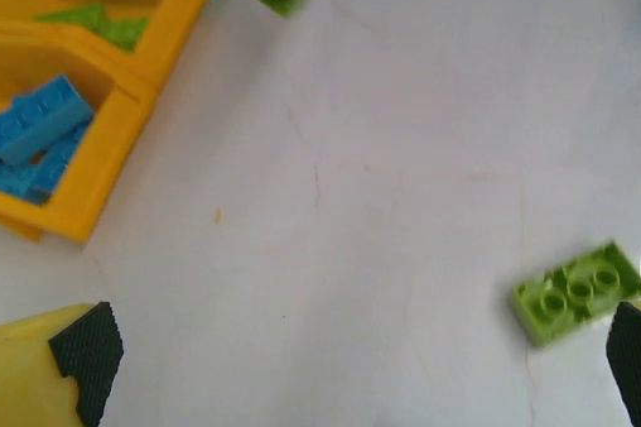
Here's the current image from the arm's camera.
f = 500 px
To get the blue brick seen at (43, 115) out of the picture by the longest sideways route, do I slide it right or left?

right

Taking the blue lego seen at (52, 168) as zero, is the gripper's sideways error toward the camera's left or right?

right

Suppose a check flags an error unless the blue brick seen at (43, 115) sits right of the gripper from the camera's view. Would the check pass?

no

